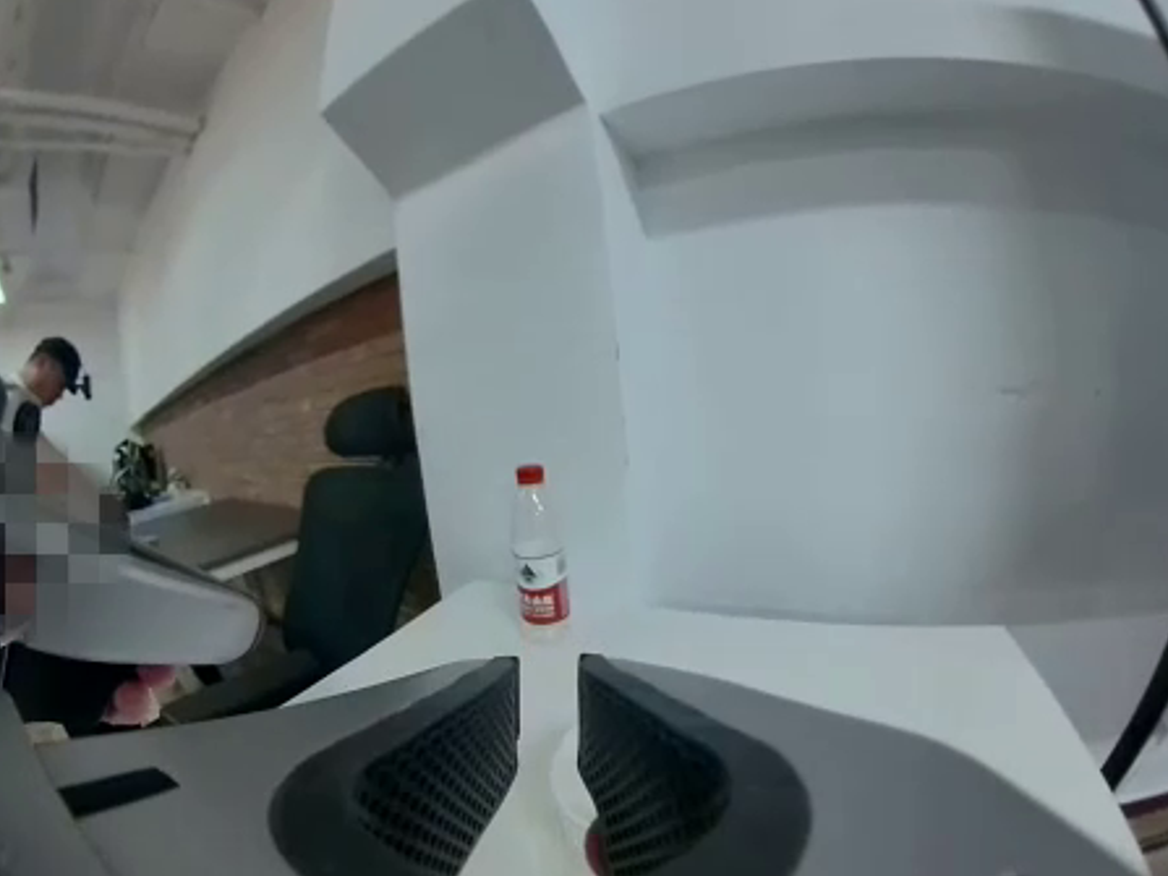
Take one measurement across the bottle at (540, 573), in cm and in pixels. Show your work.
Physical span ~ 20.5 cm
Opposite edges: (528, 465), (548, 637)
Span in the image = sqrt((548 - 528)**2 + (637 - 465)**2) = 173 px
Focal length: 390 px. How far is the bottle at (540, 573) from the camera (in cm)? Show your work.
Depth = focal length * physical span / span in the image = 390 * 20.5 / 173 = 46.2 cm
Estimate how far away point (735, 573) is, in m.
0.614
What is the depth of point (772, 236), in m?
0.496
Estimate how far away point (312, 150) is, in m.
0.810
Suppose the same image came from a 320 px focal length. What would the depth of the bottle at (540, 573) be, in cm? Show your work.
Depth = focal length * physical span / span in the image = 320 * 20.5 / 173 = 37.9 cm
